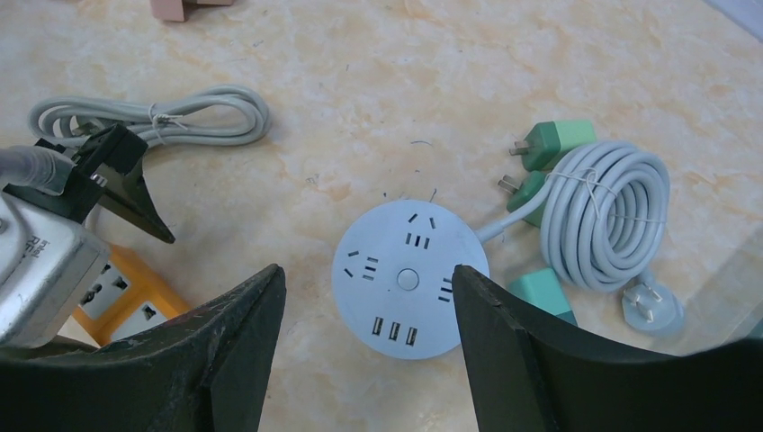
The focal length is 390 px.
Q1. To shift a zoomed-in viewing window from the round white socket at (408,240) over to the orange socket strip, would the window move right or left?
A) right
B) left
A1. B

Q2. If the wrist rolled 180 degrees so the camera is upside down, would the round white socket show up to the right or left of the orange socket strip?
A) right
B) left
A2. B

